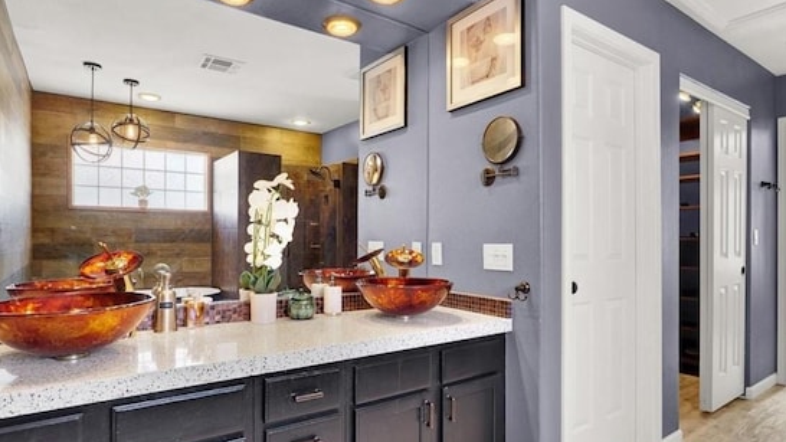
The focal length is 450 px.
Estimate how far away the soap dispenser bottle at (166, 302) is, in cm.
172.2
